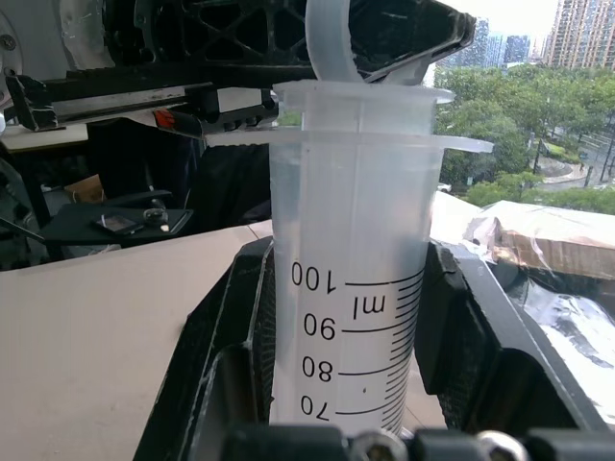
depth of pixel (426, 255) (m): 0.080
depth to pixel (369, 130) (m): 0.066
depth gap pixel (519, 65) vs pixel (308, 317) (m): 0.776
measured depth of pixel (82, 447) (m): 0.251
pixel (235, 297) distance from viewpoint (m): 0.070
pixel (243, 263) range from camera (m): 0.079
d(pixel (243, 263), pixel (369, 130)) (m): 0.037
